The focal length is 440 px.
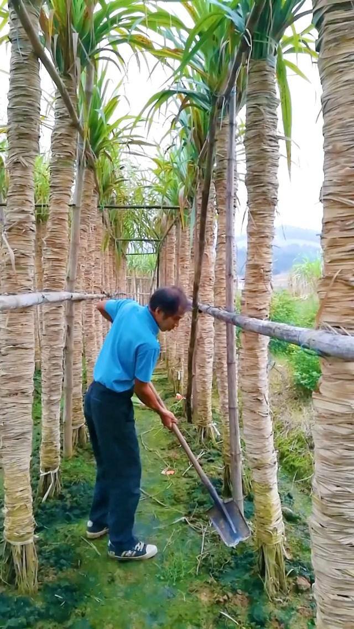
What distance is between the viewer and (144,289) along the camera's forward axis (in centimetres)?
1385

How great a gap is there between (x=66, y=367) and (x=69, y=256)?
0.78 meters

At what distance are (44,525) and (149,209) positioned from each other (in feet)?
16.9

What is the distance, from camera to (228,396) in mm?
2242

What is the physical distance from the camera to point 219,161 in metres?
2.61

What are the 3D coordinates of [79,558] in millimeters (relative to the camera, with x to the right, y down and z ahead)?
(-474, 1192, 2168)

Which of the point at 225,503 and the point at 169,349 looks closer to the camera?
the point at 225,503

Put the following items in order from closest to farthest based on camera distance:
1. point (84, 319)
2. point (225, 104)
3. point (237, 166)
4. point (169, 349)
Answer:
1. point (225, 104)
2. point (237, 166)
3. point (84, 319)
4. point (169, 349)

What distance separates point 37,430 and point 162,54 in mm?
3014

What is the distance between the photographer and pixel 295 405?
4512 mm

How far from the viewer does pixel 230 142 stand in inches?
81.5

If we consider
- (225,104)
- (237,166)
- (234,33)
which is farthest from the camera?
(237,166)

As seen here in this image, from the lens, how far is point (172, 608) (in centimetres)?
186

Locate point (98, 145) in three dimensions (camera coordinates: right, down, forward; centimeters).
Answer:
(-58, -124, 327)

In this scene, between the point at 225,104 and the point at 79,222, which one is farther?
the point at 79,222

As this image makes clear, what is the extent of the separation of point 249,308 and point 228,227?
0.49m

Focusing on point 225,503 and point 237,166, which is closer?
point 225,503

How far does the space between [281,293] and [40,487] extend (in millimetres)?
4553

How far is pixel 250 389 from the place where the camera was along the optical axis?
1871mm

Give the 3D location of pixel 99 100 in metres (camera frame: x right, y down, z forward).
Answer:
(-0.53, -1.48, 3.07)

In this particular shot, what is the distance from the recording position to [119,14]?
7.37ft

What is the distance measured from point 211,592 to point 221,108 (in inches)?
87.9

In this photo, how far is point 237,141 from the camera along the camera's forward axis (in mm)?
2848
